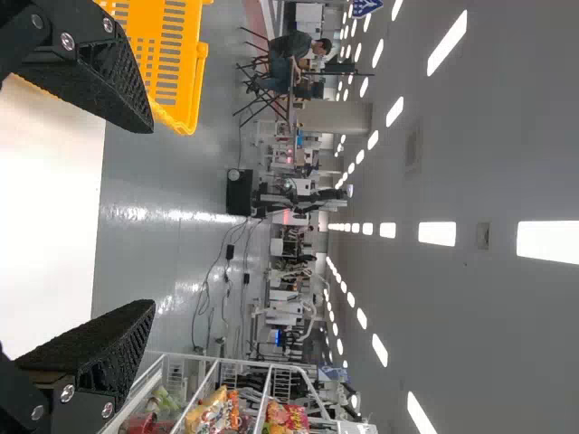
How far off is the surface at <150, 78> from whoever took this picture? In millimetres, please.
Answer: From the viewpoint of this photo, the surface at <150, 78> is 496 mm away.
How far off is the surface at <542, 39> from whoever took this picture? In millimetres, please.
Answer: From the viewpoint of this photo, the surface at <542, 39> is 2638 mm away.
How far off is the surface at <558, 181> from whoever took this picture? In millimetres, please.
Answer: From the viewpoint of this photo, the surface at <558, 181> is 2370 mm away.
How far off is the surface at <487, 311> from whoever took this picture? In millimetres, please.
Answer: From the viewpoint of this photo, the surface at <487, 311> is 3182 mm away.
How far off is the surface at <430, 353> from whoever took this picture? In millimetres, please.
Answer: From the viewpoint of this photo, the surface at <430, 353> is 4447 mm away.
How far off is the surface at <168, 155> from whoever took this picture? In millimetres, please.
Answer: From the viewpoint of this photo, the surface at <168, 155> is 2645 mm away.
